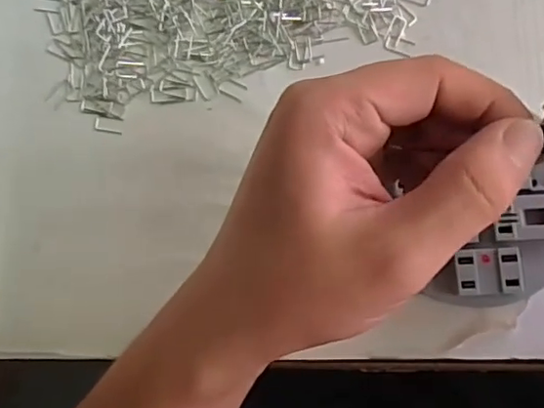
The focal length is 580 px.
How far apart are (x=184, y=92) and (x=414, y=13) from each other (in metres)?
0.132

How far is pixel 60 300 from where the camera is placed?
12.00 inches

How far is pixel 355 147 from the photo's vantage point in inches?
7.11

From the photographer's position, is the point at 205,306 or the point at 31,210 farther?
the point at 31,210

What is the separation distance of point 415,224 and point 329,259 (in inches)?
1.06

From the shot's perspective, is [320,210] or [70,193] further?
[70,193]

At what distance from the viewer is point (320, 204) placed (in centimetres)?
17.4

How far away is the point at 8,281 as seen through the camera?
304mm

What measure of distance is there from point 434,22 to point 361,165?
0.160 meters

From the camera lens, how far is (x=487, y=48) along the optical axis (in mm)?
300

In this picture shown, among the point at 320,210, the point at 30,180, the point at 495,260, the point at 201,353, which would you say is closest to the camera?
the point at 320,210

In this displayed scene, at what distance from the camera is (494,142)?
0.567 ft

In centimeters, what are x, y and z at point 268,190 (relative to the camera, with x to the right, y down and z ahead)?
(-0.1, -0.5, 18.2)

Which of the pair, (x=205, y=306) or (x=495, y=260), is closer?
(x=205, y=306)

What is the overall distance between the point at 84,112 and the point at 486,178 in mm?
221

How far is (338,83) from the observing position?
178 millimetres

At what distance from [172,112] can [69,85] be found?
0.057 meters

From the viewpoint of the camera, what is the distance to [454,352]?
28.6 centimetres

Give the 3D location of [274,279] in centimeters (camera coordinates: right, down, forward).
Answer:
(0.1, 2.3, 18.3)

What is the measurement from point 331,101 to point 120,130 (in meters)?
0.165

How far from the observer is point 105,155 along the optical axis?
1.012 feet

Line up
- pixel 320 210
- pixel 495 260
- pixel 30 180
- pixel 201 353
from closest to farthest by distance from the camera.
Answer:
pixel 320 210
pixel 201 353
pixel 495 260
pixel 30 180

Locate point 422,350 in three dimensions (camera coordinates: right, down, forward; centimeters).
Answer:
(7.3, 7.0, 28.8)
